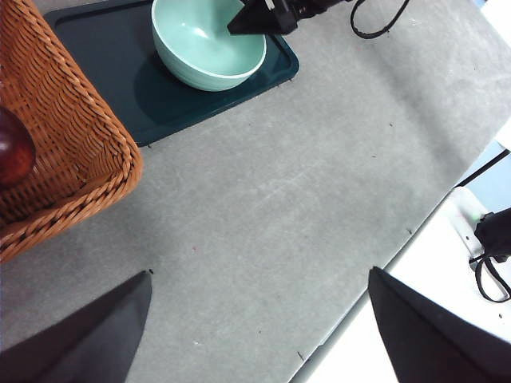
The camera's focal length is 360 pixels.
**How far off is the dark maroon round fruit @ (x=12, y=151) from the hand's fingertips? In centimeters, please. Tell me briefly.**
Straight-line range from the fingertips to the dark maroon round fruit @ (x=12, y=151): 21.9 cm.

